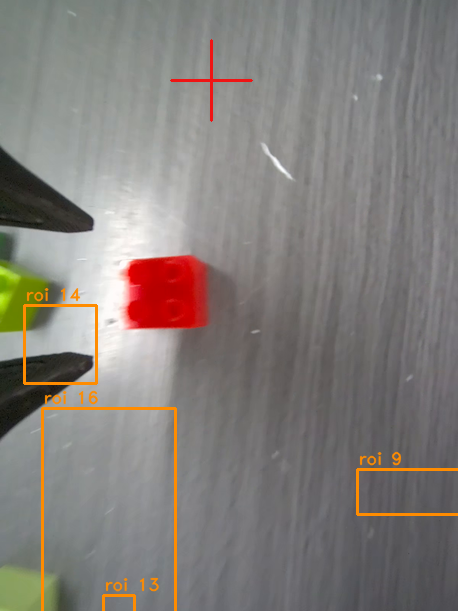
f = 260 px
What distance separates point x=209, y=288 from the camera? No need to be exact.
Somewhere near 13 centimetres.
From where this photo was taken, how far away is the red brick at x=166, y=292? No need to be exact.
It's about 11 centimetres away.
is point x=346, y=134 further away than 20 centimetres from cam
No.
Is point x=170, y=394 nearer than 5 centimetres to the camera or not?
No.
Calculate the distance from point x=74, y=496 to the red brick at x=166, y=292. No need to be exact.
That's roughly 12 centimetres.
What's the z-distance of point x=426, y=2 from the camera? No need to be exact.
That's 12 centimetres.
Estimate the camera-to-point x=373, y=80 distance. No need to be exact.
12 centimetres or so.
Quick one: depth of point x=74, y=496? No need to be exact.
Roughly 14 centimetres.
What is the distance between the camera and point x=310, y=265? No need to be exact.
About 12 centimetres.
